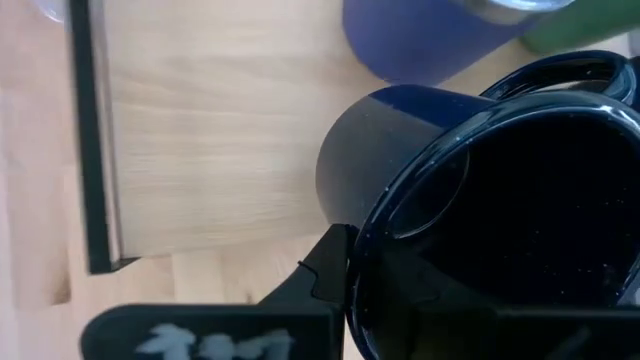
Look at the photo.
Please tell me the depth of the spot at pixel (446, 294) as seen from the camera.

approximately 0.060 m

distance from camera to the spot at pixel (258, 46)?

approximately 0.217 m

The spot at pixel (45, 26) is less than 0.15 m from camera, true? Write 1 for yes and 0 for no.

0

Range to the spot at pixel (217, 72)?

approximately 0.211 m

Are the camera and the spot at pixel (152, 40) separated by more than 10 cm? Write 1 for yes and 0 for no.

1

